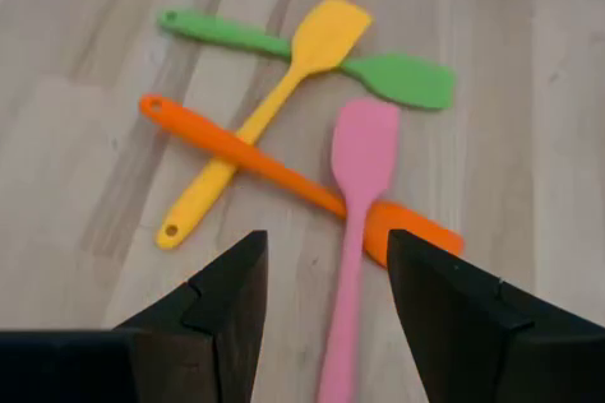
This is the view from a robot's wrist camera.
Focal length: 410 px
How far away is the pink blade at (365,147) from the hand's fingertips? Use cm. 15.0 cm
